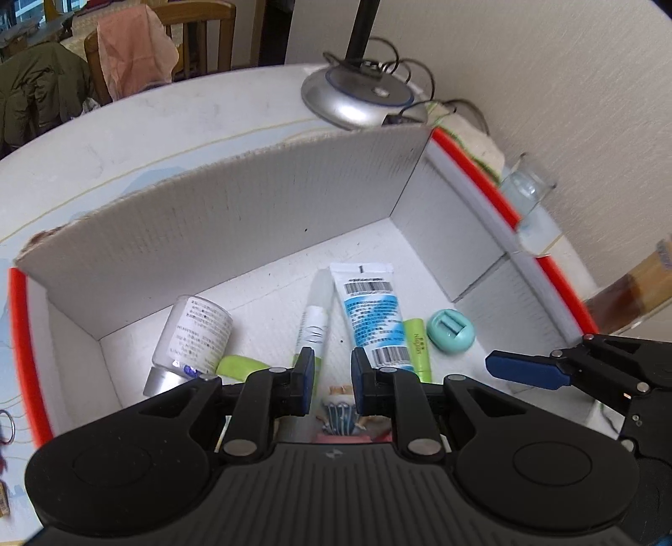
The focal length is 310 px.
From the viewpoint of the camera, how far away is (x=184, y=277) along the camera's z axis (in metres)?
0.20

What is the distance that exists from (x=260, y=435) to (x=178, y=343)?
124 millimetres

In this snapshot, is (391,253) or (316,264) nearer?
(316,264)

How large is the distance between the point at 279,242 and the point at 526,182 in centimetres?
27.4

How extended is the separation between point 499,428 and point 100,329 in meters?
0.24

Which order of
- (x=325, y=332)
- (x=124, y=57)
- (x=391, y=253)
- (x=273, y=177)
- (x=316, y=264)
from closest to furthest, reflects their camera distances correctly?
(x=273, y=177) → (x=325, y=332) → (x=316, y=264) → (x=391, y=253) → (x=124, y=57)

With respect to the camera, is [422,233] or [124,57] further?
[124,57]

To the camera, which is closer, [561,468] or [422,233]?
[561,468]

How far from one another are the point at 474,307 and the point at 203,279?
0.21 metres

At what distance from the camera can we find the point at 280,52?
199.1 cm

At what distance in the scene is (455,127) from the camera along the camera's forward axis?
1.317ft

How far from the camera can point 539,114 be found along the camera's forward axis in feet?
1.23

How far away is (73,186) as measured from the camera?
0.24 m

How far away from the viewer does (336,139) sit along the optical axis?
17.4cm

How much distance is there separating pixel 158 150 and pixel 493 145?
0.47 metres

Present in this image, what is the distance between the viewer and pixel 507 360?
6.39 inches

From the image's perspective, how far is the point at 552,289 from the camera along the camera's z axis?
0.17 metres

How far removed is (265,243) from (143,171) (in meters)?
0.18

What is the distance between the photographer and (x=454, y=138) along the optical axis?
1.243ft

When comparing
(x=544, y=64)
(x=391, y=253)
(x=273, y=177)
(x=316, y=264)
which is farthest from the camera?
(x=544, y=64)

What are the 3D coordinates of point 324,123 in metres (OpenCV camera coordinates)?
(-0.011, -0.196, 0.361)

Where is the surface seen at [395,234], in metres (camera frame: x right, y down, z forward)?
(0.059, -0.042, 0.289)

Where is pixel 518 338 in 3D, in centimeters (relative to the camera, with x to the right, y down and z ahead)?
(14.4, 4.5, 21.1)
